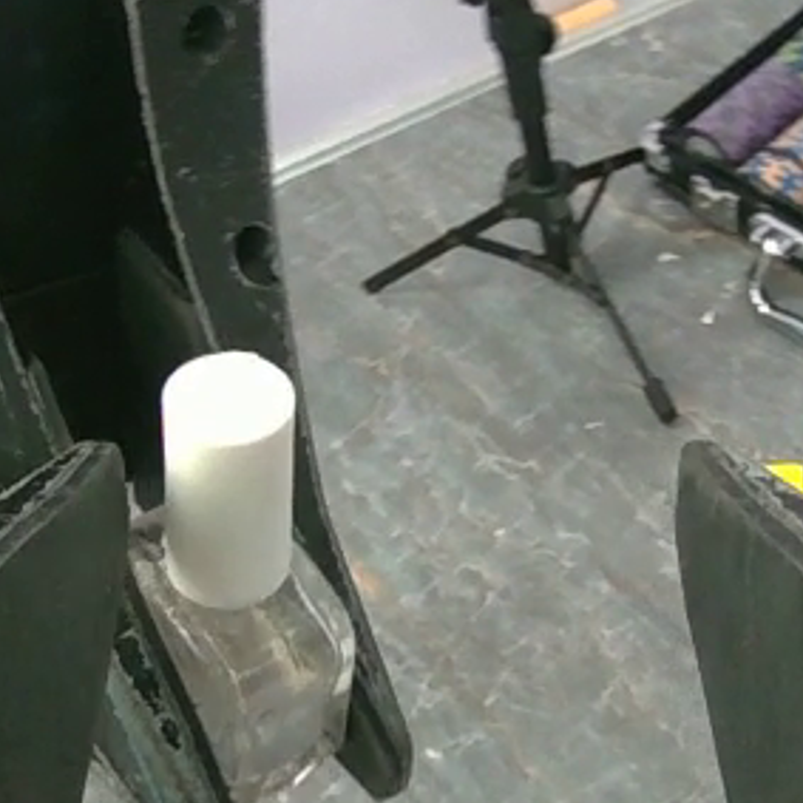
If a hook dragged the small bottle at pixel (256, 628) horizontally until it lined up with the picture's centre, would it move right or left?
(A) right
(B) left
A
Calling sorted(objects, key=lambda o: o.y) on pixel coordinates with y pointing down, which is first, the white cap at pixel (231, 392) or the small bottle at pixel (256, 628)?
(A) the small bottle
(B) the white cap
B
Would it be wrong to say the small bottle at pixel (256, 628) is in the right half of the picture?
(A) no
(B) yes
B
